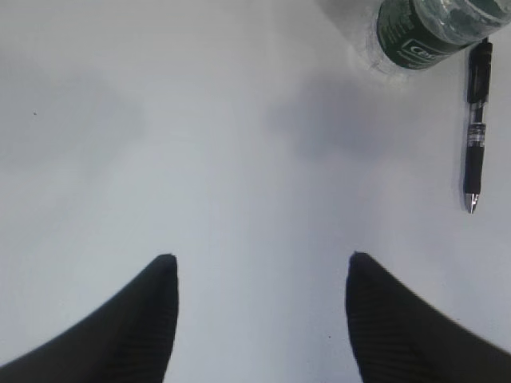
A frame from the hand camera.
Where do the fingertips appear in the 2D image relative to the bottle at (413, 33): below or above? below
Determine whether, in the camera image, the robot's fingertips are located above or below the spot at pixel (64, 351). above
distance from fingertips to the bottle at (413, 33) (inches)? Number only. 8.1
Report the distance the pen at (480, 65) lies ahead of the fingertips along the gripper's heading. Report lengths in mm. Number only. 232
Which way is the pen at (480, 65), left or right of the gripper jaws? right
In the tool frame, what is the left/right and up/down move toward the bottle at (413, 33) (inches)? 3.8 to the right; 2.7 up
